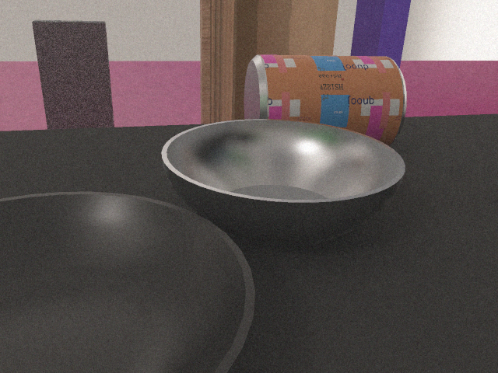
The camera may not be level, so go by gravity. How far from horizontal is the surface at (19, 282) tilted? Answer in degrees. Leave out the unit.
24
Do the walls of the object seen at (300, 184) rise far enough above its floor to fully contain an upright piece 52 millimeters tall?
no
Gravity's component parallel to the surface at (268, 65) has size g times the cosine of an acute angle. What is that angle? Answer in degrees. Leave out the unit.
62
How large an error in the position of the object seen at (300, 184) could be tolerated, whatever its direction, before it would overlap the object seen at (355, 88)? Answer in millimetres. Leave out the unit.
12
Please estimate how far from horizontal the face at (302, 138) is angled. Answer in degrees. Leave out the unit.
68
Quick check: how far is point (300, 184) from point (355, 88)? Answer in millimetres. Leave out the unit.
87
